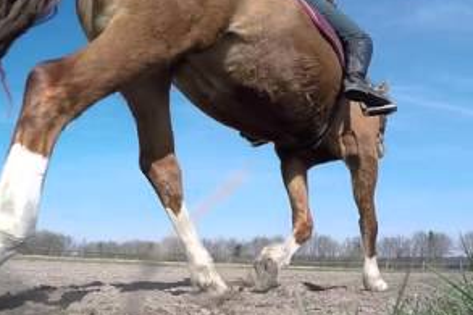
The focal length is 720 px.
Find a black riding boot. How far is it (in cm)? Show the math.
Pixel: (364, 86)
Edges: (346, 50), (383, 113)
Size in pixels = √((383 - 346)² + (113 - 50)²) = 73 px
Real size ≈ 32.6 cm
Distance = focal length × real size / size in pixels = 720 × 32.6 / 73 = 321.5 cm
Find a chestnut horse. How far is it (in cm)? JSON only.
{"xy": [141, 63], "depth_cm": 229.2}
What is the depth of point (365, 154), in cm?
396.6
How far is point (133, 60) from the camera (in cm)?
227.2
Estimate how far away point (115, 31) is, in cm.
225.0
